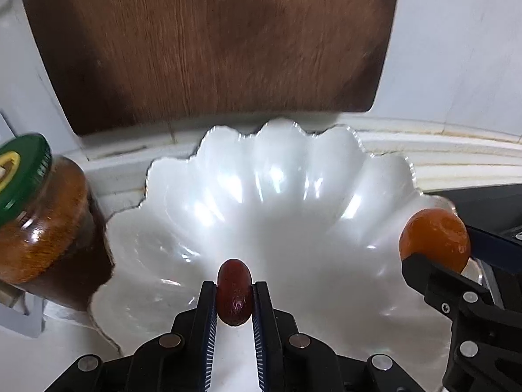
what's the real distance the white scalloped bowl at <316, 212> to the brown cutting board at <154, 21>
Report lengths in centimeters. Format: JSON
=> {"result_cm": 21.4}
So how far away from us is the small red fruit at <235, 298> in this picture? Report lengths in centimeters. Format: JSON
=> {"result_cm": 11.2}
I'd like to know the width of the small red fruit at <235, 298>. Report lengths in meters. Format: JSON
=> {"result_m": 0.015}
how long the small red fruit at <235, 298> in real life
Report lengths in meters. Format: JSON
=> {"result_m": 0.031}
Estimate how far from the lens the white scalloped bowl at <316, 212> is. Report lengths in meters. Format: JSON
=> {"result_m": 0.252}
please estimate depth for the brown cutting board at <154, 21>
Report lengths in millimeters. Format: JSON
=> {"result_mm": 138}
